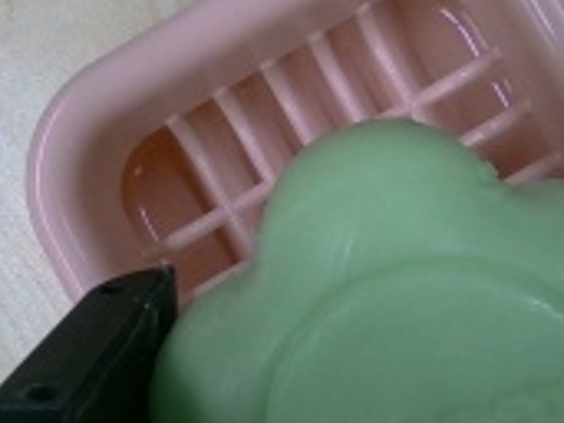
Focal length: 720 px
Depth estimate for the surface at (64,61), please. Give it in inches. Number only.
5.6

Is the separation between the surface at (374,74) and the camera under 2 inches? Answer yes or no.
No

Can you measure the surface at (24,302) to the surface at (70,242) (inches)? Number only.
1.7

